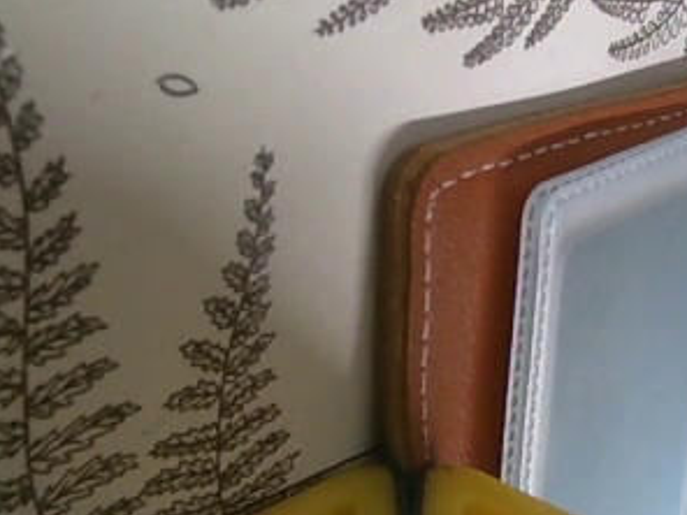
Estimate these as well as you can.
<question>Can you tell how far the leather cover at pixel (458,298) is from the camera? Round it.</question>
<answer>About 0.09 m from the camera.</answer>
<question>Please report the distance between the lens and the surface at (593,314). Round it.</question>
<answer>Roughly 0.10 m.</answer>
<question>What's the depth to the surface at (279,430)? Round it.</question>
<answer>0.08 m, roughly.</answer>
<question>In terms of distance to the camera, which is greater: the surface at (168,75) or the surface at (469,323)?</question>
<answer>Looks like the surface at (469,323).</answer>
<question>Q: distance between the surface at (416,472) and the surface at (168,75)? Round it.</question>
<answer>Just about 0.05 m.</answer>
<question>Report the depth value at the surface at (657,495). Round it.</question>
<answer>I'd say 0.13 m.</answer>
<question>Kindly provide the distance between the surface at (279,430) and the surface at (469,323). Round it.</question>
<answer>About 0.02 m, straight-line.</answer>
<question>How far is the leather cover at pixel (458,298) away from the surface at (657,495)? Round it.</question>
<answer>Around 0.07 m.</answer>
